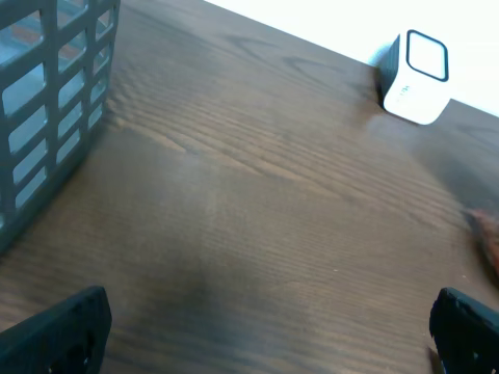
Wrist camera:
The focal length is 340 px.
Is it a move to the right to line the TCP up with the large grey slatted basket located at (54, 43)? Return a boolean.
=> False
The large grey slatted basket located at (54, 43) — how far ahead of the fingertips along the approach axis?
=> About 3.3 inches
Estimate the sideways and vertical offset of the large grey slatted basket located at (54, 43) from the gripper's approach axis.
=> Left by 3.6 inches, up by 2.6 inches
